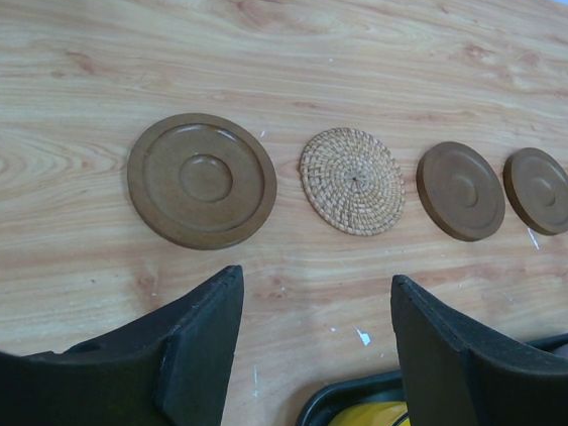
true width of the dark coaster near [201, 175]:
0.108 metres
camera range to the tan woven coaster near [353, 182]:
0.356 metres
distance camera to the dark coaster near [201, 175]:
0.299 metres
